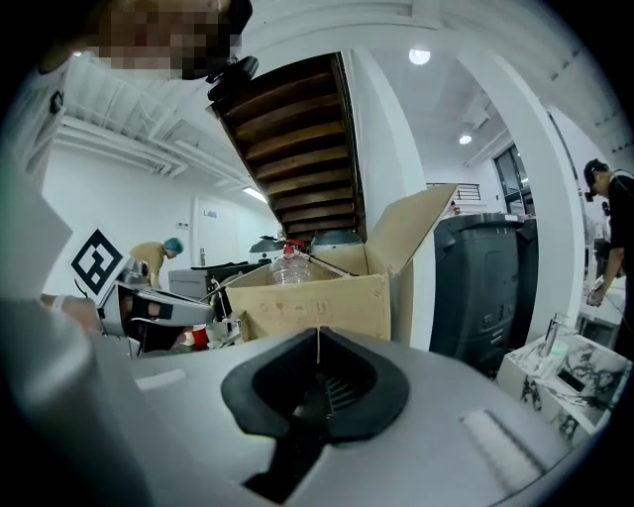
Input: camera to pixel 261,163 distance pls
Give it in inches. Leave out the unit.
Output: 66.3
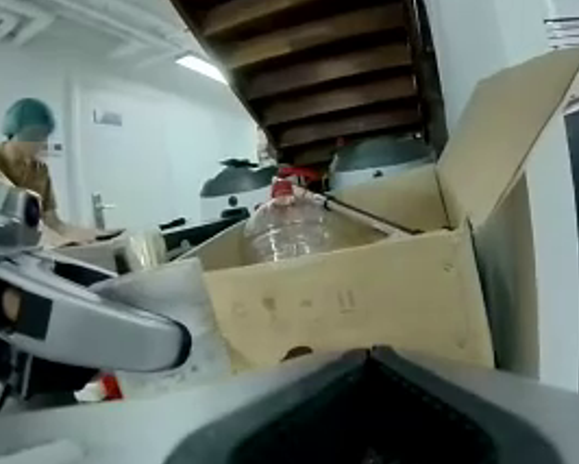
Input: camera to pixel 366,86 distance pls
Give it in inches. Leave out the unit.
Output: 82.1
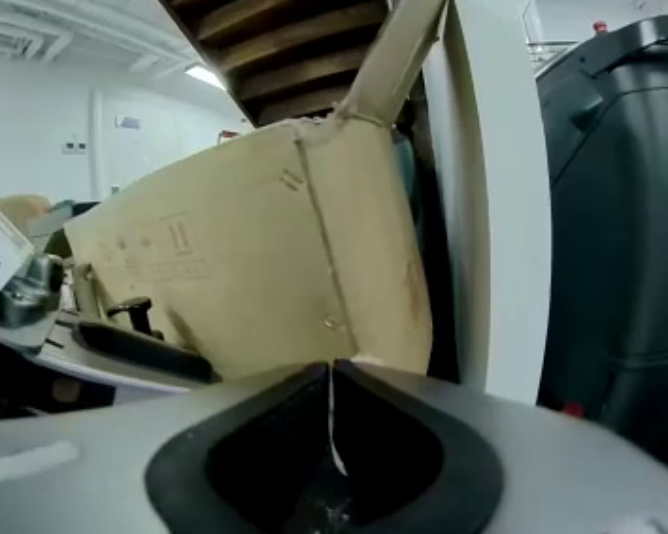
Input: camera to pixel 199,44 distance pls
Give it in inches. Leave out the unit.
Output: 54.8
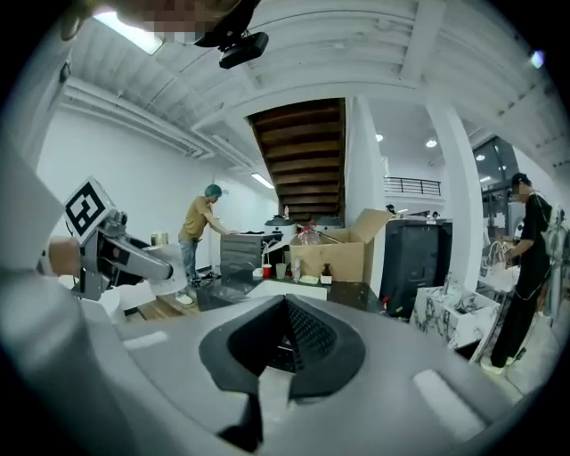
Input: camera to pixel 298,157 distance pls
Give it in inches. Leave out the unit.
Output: 80.6
